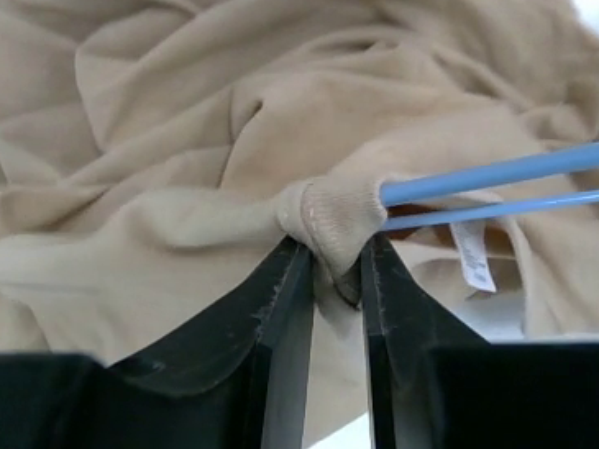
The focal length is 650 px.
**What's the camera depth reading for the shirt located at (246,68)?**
approximately 28.0 cm

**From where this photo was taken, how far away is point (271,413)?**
approximately 8.3 cm

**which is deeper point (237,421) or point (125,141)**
point (125,141)

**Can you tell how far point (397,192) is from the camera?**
approximately 13.5 cm

